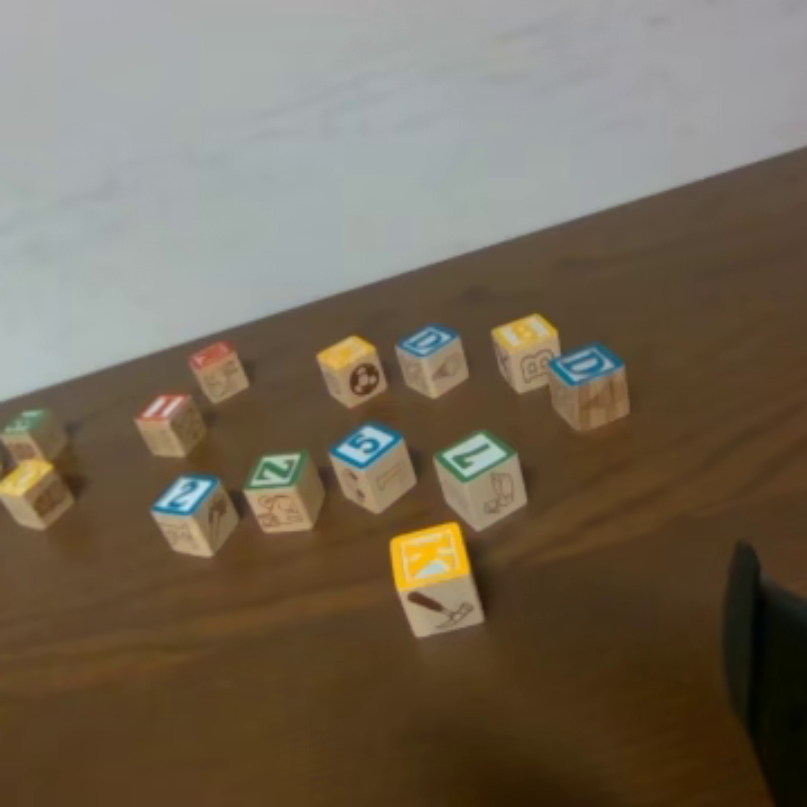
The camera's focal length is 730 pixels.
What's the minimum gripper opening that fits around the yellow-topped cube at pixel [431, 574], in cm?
Around 2.9 centimetres
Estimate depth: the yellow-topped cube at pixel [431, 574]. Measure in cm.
Around 28.8 centimetres
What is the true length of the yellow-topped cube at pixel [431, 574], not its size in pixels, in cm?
Around 4.1 centimetres
